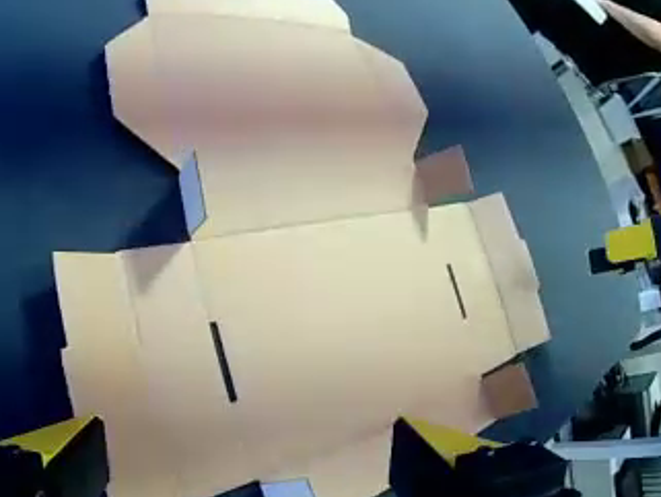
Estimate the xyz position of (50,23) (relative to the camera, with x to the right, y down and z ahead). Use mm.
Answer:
(-184, -160, 225)

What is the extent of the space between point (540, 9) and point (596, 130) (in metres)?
2.295

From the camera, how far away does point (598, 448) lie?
49.30 inches

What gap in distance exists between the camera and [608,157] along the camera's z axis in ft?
9.679

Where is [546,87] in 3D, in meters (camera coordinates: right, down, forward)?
(0.353, -0.252, 0.600)

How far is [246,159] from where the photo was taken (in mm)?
267

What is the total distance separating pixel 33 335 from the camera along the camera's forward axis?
173 mm

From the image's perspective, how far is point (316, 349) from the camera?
0.825 ft

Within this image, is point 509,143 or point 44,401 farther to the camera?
point 509,143

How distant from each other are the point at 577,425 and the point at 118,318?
1931 mm

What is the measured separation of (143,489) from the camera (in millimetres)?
166

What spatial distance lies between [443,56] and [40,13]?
0.397m

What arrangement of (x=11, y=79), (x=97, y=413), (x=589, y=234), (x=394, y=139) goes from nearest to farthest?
(x=97, y=413)
(x=11, y=79)
(x=394, y=139)
(x=589, y=234)

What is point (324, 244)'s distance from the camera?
278 mm

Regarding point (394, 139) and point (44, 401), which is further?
point (394, 139)

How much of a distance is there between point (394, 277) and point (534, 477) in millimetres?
228

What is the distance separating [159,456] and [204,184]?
154mm

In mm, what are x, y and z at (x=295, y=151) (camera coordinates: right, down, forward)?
(-23, -65, 289)

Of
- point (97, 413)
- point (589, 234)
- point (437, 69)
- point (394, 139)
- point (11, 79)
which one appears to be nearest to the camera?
point (97, 413)

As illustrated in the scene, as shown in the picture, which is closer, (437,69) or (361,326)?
(361,326)

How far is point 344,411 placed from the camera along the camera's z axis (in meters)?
0.249

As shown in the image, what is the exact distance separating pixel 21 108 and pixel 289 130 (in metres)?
0.177

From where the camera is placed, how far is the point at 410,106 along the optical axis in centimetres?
37.3
